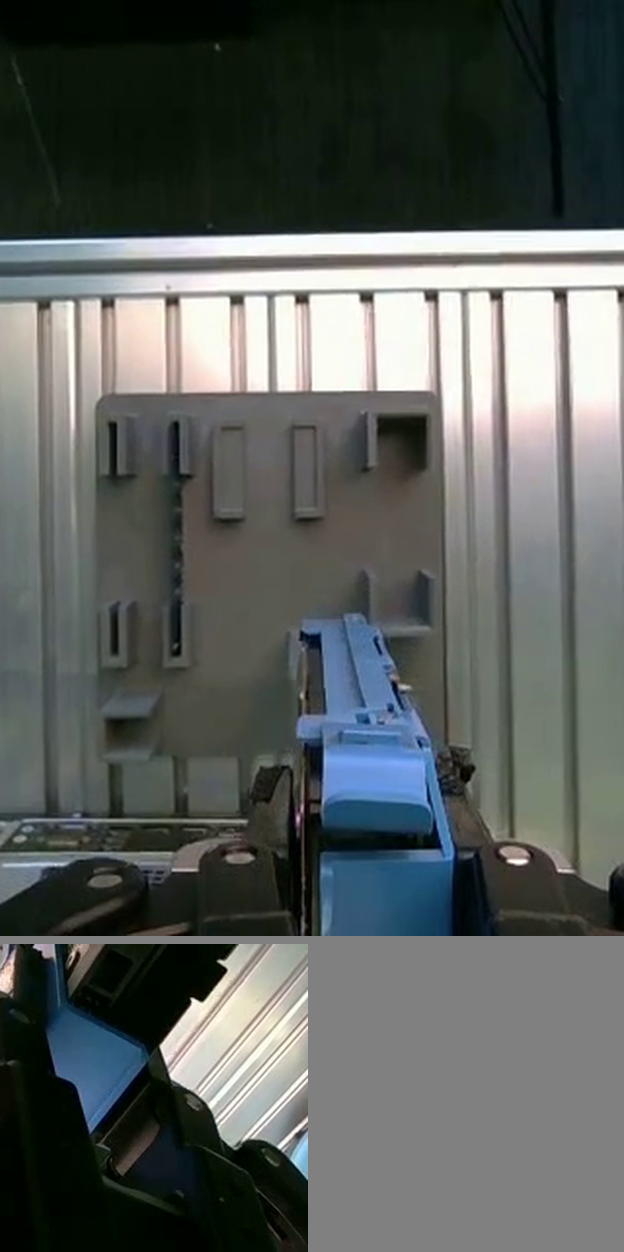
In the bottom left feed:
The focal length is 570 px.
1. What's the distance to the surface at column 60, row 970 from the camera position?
Depth: 14.2 cm.
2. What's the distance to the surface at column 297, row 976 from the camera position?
Depth: 51.6 cm.
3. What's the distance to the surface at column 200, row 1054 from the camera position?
Depth: 54.6 cm.
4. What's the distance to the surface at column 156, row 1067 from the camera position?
Depth: 14.1 cm.
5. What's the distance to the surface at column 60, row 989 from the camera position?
Depth: 13.4 cm.
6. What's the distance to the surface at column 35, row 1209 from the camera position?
Depth: 7.2 cm.
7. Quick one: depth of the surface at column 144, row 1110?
13.4 cm.
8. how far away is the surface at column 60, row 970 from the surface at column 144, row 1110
About 4.1 cm, straight-line.
